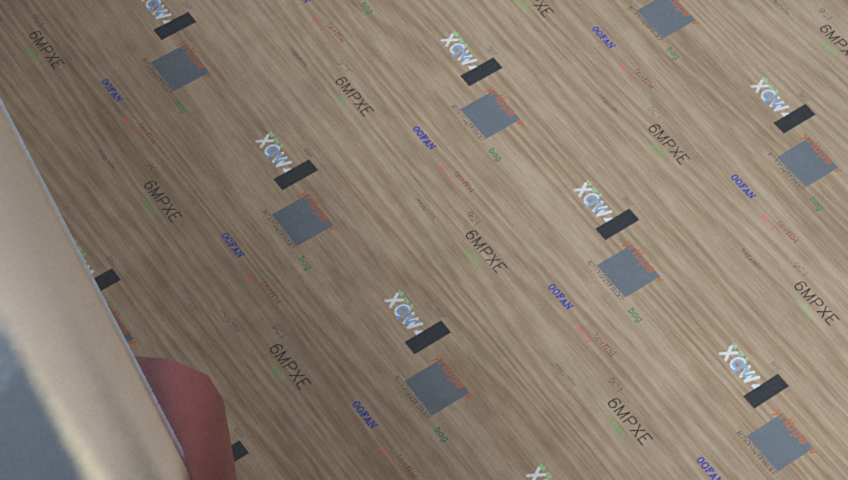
| the surface at x=66, y=207 z distance from camera (feet) | 6.1 |
| distance from camera to the surface at x=694, y=144 (feet) | 6.3 |
| distance between the surface at x=694, y=144 and the surface at x=673, y=48 (feet) | 0.3 |
| depth at the surface at x=46, y=219 (feet) | 2.3 |
| the surface at x=66, y=207–the surface at x=232, y=424 distance (feet) | 0.8 |
| sensor-to-surface at x=215, y=370 distance (feet) | 5.9 |
| the surface at x=232, y=424 range from camera (feet) | 5.8 |
